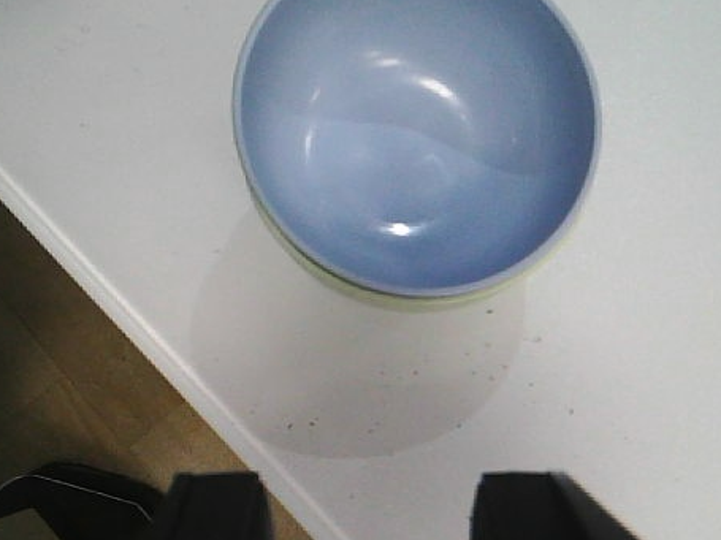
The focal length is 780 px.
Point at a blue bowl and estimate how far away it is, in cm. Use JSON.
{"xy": [415, 110], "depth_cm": 33.8}
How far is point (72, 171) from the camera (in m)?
0.36
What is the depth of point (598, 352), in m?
0.33
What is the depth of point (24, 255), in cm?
127.6
